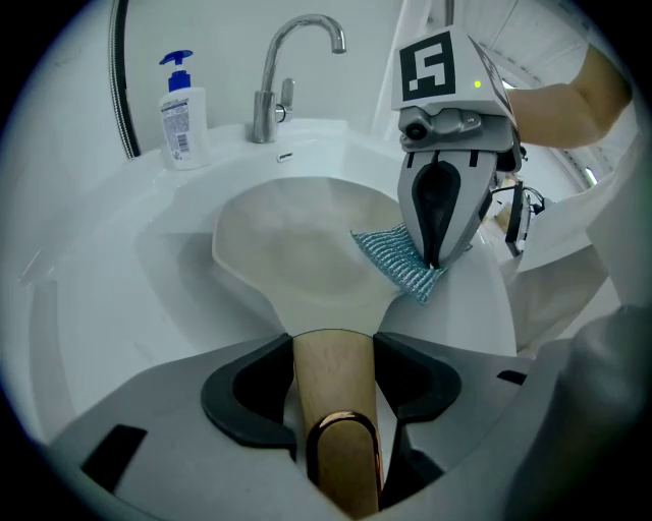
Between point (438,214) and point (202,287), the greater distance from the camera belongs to point (202,287).
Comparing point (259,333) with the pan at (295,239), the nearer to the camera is point (259,333).
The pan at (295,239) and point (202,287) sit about 7in from each other.
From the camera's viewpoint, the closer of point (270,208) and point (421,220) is point (421,220).
